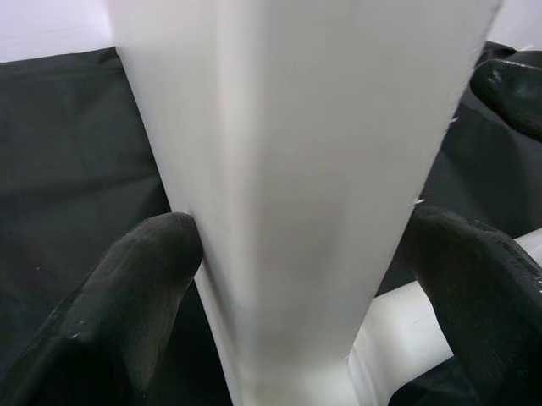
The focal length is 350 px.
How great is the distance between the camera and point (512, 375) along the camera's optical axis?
59mm

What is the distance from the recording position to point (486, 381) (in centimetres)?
6.5

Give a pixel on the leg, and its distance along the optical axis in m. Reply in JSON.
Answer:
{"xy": [296, 168], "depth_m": 0.057}

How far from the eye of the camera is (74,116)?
0.326 meters

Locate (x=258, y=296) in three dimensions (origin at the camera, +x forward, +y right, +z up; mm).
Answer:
(74, -4, -20)

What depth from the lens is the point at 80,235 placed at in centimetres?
21.9

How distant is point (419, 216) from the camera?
0.084m

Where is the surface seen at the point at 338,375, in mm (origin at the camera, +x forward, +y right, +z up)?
(113, 20, -57)

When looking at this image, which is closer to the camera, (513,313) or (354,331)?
(513,313)

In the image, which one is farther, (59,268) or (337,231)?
(59,268)

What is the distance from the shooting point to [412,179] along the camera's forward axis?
2.53 inches

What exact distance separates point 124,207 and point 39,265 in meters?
0.060

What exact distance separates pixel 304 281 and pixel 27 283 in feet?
0.621

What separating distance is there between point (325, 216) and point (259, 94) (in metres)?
0.025

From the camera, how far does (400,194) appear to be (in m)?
0.066

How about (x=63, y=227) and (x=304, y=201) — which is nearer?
(x=304, y=201)

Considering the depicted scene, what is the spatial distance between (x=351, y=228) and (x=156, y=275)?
0.039 meters

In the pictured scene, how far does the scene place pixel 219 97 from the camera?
0.176 ft
